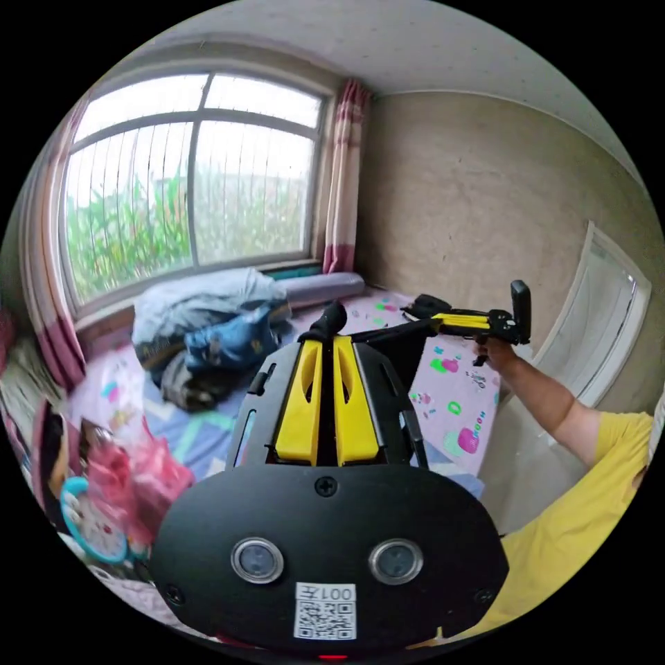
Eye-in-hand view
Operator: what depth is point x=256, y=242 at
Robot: Close to 178.5 cm.
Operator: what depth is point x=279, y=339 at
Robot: Close to 109.1 cm.
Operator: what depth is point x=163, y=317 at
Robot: Close to 80.7 cm.
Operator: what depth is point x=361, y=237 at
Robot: Close to 239.1 cm.
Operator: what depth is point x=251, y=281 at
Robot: Close to 130.5 cm.
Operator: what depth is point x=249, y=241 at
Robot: Close to 172.3 cm.
